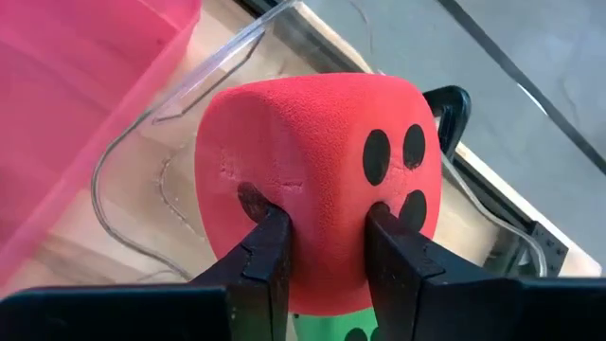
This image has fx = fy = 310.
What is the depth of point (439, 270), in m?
0.064
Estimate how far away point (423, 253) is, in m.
0.071
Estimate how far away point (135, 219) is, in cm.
22.6
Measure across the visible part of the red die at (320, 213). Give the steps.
True span ≈ 7.3 cm
Edges: (312, 76), (326, 315)
Span in the image = √((326 - 312)² + (315 - 76)²) = 239 px
